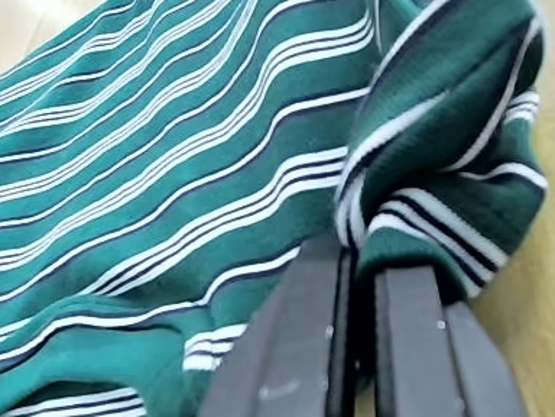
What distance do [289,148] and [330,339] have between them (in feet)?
0.226

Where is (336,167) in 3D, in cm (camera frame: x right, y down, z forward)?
(1.5, -1.0, 11.0)

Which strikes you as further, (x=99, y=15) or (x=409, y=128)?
(x=99, y=15)

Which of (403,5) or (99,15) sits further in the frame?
(99,15)

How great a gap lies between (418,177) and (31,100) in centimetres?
30.7

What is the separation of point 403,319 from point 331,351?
11mm

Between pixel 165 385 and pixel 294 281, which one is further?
pixel 165 385

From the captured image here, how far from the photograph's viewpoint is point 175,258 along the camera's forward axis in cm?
14.1

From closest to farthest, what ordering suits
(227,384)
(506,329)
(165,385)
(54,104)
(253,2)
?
1. (227,384)
2. (506,329)
3. (165,385)
4. (253,2)
5. (54,104)

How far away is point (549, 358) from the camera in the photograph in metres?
0.088

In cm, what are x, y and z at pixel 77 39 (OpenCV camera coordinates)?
(-13.0, -11.2, 31.3)

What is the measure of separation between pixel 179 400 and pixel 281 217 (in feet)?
0.170

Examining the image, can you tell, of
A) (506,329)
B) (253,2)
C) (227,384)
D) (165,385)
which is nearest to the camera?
(227,384)

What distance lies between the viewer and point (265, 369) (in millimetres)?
60

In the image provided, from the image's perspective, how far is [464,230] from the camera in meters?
0.075

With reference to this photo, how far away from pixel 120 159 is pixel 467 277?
162 mm

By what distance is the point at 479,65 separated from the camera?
0.223 feet

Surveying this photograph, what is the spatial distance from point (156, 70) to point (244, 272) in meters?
0.139

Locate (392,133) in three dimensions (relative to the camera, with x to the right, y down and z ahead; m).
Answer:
(0.020, -0.013, 0.075)

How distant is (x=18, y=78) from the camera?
340 millimetres

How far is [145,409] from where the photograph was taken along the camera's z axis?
0.417ft

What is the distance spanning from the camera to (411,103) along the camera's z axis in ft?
0.242

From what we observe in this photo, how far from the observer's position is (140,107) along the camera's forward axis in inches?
8.32
